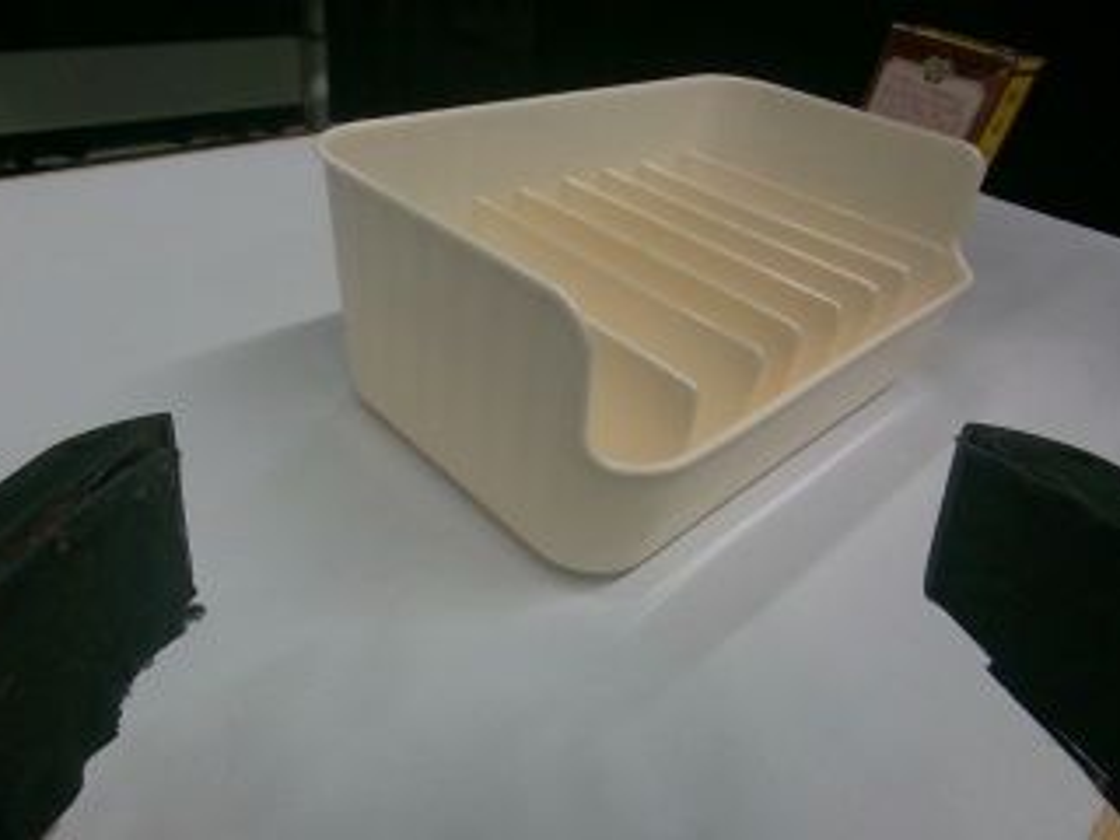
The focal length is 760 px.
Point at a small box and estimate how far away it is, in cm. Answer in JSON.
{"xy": [953, 82], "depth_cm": 33.6}
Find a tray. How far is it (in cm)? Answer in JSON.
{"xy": [593, 358], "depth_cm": 16.8}
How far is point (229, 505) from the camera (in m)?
0.235
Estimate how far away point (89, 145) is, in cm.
169.0
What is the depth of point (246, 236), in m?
0.382
